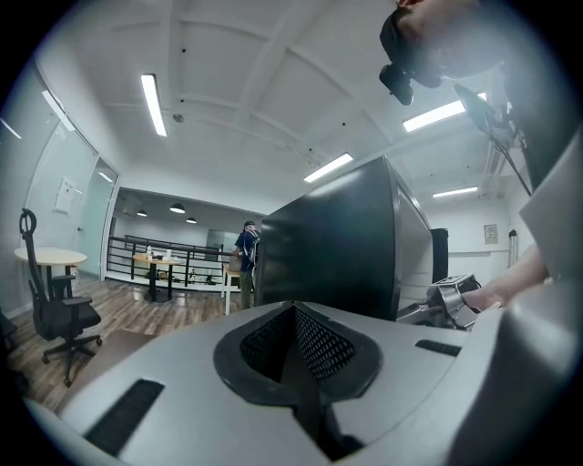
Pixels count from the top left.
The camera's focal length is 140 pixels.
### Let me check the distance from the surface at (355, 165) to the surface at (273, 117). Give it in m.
Approximately 2.27 meters.

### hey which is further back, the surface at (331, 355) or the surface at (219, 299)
The surface at (219, 299).

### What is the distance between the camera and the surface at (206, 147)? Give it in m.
Approximately 2.67 meters.

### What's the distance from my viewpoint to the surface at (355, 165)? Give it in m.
Approximately 3.15 meters.

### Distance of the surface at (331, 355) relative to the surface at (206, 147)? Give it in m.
Approximately 3.98 meters.

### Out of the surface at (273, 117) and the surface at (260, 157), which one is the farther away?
The surface at (260, 157).

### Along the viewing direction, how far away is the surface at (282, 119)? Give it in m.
Approximately 2.26 meters.

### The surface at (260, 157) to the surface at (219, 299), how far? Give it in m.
Approximately 3.51 meters.

